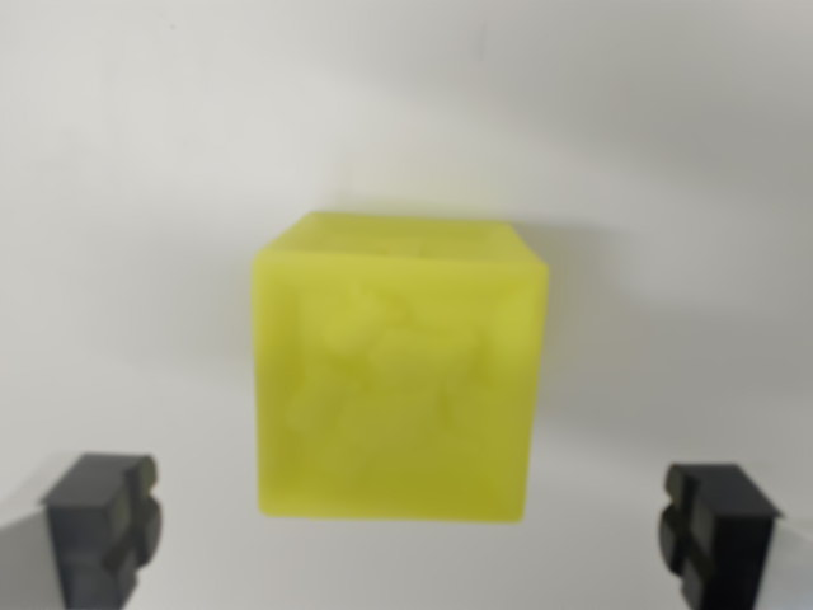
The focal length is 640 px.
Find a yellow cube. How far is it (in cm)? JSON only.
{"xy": [399, 324], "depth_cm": 12.2}
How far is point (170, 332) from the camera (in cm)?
17.7
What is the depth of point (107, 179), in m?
0.165
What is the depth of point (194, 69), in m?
0.157
